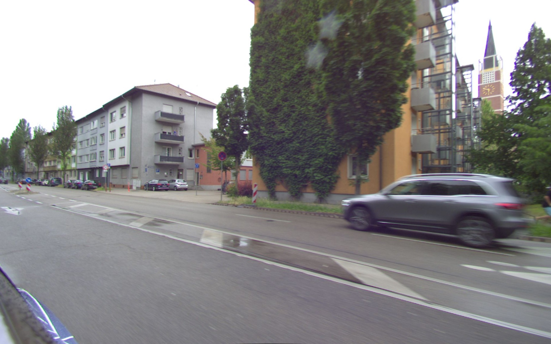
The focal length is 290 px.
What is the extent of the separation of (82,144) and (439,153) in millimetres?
63527

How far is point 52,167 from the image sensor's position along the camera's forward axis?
74.0 metres

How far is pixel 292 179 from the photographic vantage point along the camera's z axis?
736 inches

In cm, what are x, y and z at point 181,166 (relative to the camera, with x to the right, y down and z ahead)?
(-1318, -59, 4222)

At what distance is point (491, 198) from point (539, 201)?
769mm

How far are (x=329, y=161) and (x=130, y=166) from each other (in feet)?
109

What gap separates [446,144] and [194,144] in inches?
1342

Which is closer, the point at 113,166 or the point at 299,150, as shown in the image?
the point at 299,150

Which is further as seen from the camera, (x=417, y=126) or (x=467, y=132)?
(x=467, y=132)

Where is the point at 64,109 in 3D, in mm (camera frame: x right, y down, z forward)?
(-39112, -11221, 54134)

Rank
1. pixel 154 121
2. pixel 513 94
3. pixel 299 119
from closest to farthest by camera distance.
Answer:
pixel 299 119
pixel 513 94
pixel 154 121

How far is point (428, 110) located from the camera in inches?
746

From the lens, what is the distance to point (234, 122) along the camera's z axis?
56.8ft

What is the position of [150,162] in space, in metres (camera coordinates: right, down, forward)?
(-16.50, -1.20, 39.12)

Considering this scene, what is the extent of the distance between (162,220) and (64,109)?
189 feet

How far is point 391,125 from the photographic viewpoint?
491 inches

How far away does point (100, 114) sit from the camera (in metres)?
50.3

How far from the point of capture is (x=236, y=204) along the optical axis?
17325 mm

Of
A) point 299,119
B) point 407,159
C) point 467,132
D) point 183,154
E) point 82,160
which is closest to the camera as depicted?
point 407,159

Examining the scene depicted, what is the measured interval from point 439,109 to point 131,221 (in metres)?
20.0

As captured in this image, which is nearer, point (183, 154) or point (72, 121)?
point (183, 154)

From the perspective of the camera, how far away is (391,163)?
15.3 metres

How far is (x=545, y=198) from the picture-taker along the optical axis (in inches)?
227
